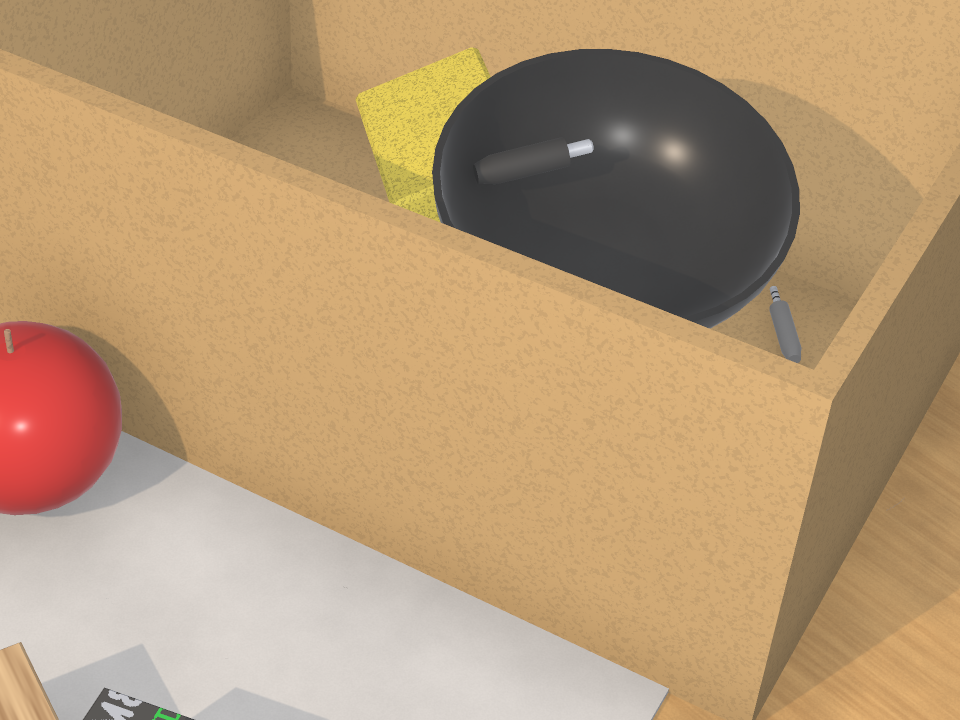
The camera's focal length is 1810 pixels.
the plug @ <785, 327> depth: 0.82 m
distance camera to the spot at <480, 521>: 0.67 m
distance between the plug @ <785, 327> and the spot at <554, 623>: 0.20 m
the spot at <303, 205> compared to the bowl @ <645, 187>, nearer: The spot at <303, 205>
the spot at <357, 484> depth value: 0.70 m
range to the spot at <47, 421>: 0.68 m
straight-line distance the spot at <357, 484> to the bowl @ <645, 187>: 0.17 m
